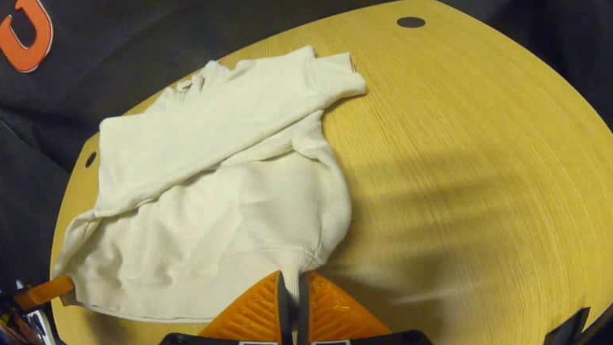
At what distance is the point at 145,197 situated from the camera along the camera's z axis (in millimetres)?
292

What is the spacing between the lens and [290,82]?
0.340 meters

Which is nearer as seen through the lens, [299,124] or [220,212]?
[220,212]

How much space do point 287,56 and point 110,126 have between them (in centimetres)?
36.1

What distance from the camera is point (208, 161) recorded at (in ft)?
0.946

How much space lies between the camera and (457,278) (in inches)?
6.39

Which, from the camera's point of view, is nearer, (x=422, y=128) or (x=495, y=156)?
(x=495, y=156)

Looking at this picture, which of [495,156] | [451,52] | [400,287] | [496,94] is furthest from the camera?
[451,52]

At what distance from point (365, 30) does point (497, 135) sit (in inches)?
13.30

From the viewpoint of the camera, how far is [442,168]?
22.1 cm

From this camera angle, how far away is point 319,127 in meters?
0.279

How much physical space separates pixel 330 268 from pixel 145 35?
2.018ft

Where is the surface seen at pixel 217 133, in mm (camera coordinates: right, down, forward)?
(-120, -59, 322)

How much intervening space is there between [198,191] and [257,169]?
0.091 meters

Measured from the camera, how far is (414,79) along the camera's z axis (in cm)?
30.3

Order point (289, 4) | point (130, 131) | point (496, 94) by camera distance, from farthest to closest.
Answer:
point (289, 4)
point (130, 131)
point (496, 94)

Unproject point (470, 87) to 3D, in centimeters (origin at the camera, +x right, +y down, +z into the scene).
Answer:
(21.9, -12.4, 26.5)

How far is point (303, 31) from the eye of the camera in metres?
0.471

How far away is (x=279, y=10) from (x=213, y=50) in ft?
0.609

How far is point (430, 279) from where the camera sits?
0.560ft

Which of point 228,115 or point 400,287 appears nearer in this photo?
point 400,287

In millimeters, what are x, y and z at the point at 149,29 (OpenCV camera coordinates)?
(-343, -357, 392)

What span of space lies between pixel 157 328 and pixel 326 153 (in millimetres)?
287
